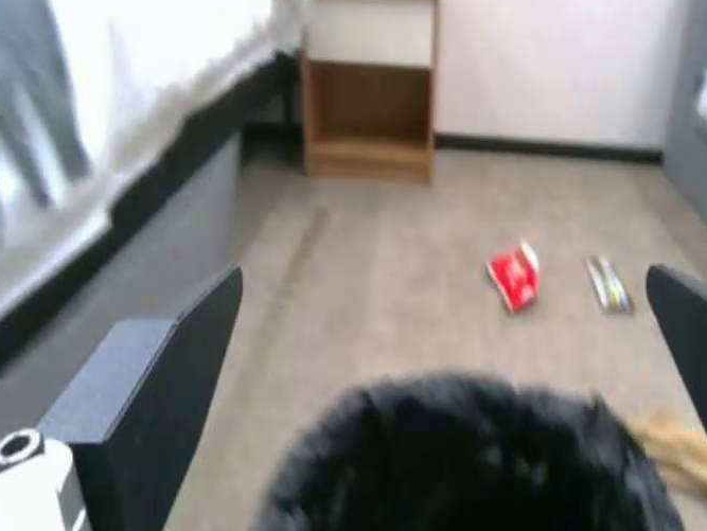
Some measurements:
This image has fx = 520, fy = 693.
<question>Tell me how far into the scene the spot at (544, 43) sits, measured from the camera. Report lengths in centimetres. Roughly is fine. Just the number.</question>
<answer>173</answer>
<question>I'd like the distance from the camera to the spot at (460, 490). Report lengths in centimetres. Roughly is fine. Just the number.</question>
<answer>44</answer>
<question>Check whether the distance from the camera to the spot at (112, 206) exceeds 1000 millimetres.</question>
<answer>no</answer>
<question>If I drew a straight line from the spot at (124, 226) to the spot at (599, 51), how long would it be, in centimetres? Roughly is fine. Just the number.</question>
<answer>157</answer>
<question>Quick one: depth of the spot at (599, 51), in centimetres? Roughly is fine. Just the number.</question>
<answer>171</answer>
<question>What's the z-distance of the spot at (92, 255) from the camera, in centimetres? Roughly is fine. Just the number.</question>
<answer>73</answer>
